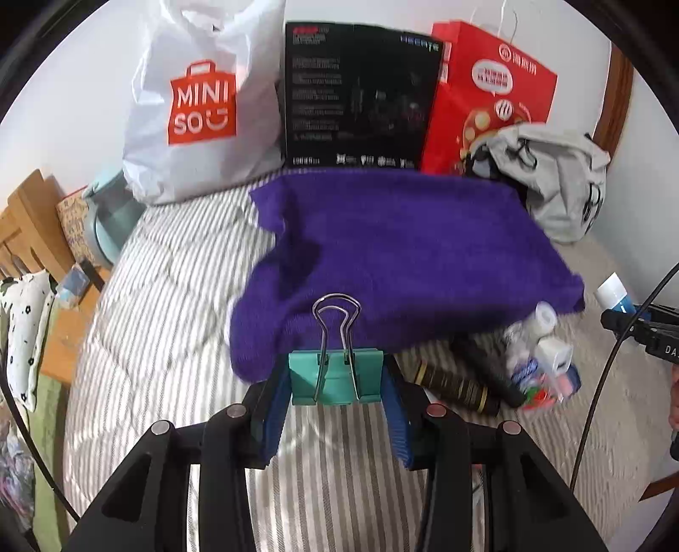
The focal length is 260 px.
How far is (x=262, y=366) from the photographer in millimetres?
163

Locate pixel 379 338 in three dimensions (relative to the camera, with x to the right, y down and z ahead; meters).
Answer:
(0.030, 0.030, 0.176)

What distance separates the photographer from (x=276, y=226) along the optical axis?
213 mm

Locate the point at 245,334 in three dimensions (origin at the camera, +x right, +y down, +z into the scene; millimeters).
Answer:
(-55, 25, 151)

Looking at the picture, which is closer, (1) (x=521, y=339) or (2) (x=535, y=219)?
(1) (x=521, y=339)

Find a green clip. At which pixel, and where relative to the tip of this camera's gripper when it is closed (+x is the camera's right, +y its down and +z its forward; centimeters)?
(335, 376), offset (0.0, 0.1, -2.0)

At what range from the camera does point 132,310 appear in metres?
0.202

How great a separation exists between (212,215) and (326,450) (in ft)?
0.947

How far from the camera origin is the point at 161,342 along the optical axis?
0.185 m

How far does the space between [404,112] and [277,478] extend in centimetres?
42.9

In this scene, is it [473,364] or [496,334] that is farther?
[496,334]

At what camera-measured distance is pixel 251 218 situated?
0.945ft

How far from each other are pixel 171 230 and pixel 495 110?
484mm

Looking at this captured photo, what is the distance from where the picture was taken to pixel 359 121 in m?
0.306

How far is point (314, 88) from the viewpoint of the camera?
0.262 metres

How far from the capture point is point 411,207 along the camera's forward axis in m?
0.303

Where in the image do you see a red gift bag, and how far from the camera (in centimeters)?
(488, 98), 24.5 centimeters

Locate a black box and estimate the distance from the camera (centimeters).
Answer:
(361, 98), 27.8 centimeters

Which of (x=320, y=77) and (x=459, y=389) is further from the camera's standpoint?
(x=320, y=77)

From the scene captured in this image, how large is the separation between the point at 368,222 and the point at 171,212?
0.884ft

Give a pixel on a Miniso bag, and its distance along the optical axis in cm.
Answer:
(200, 106), 20.5 cm
